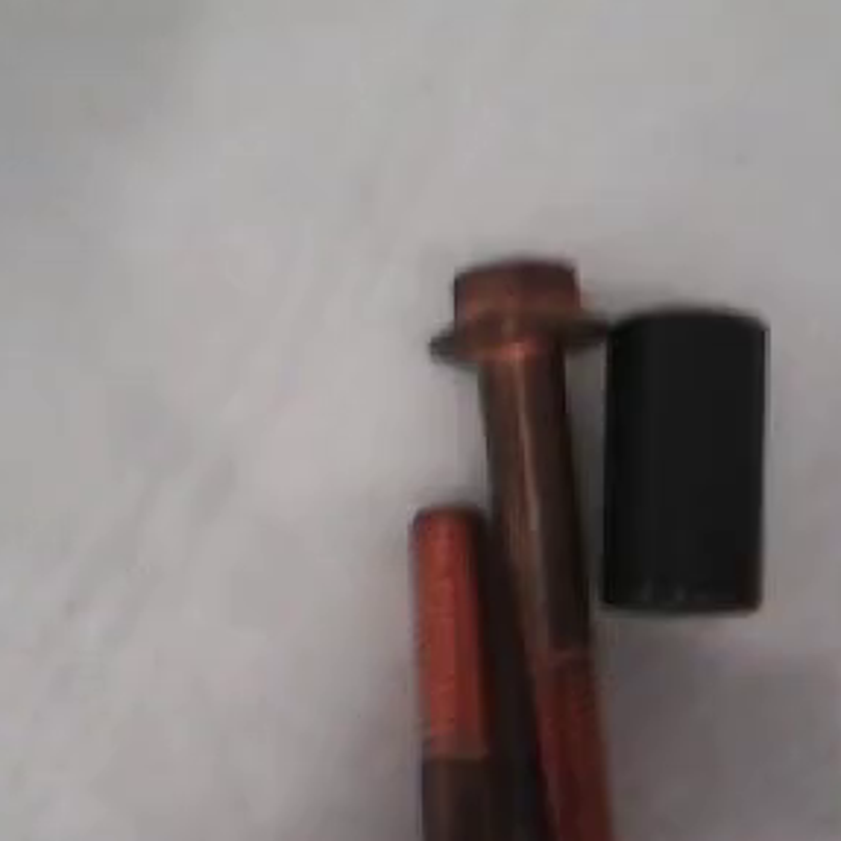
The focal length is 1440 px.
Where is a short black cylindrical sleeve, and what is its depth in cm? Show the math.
Location: (687, 461)
Opposite edges: (680, 616), (689, 309)
Size in the image = sqrt((689 - 680)^2 + (616 - 309)^2) = 307 px
Actual size ≈ 3.3 cm
Distance from the camera = focal length * actual size / size in the image = 1440 * 3.3 / 307 = 15.5 cm
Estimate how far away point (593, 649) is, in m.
0.162
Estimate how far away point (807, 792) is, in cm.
17.2
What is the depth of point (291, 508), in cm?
17.0
